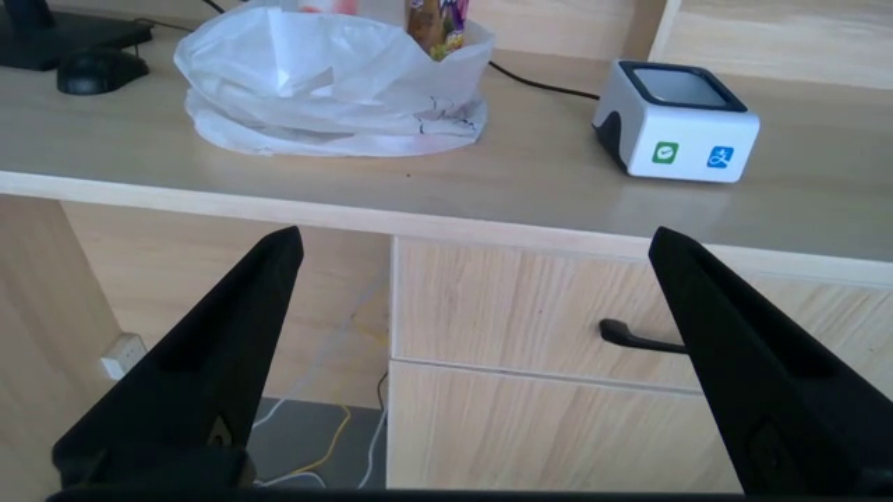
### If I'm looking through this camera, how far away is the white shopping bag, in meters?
It's roughly 0.270 metres from the lens.

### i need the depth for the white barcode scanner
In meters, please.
I'd say 0.346 metres.

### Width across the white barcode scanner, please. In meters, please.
Close to 0.132 metres.

